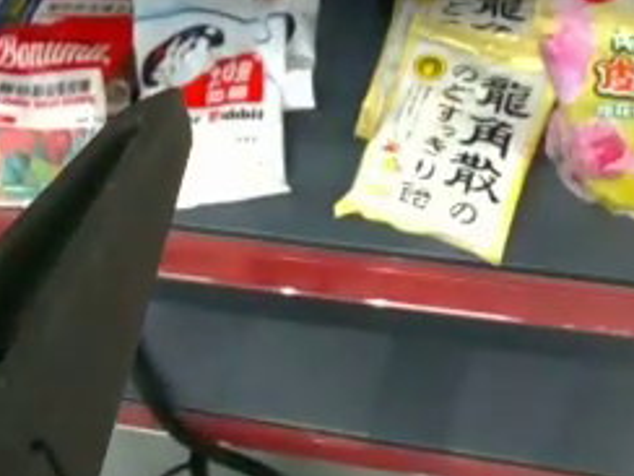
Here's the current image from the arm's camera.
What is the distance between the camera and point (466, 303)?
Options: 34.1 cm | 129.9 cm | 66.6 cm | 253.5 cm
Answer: 66.6 cm
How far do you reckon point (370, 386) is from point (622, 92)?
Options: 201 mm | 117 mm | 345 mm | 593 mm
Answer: 593 mm
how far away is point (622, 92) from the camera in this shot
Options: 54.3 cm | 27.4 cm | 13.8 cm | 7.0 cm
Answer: 54.3 cm
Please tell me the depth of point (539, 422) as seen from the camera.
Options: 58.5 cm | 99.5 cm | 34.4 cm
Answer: 99.5 cm
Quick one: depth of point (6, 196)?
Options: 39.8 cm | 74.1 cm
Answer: 74.1 cm
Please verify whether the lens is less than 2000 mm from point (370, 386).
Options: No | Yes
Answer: Yes
